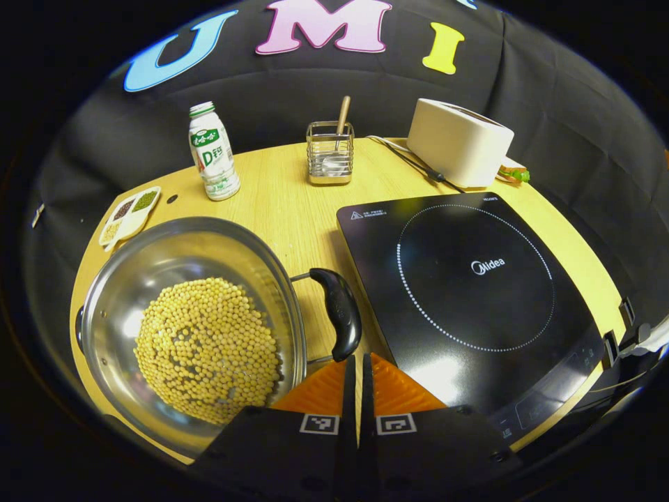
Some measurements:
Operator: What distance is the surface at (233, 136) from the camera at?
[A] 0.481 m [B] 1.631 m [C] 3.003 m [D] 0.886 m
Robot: A
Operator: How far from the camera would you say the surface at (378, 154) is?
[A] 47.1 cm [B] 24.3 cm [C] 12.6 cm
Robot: A
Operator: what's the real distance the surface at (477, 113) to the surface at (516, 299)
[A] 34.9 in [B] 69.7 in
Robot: A
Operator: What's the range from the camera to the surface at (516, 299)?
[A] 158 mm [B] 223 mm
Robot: A
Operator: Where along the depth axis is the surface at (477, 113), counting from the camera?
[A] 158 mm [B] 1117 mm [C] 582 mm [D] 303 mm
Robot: C
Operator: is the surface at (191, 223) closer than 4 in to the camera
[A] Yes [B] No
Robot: B
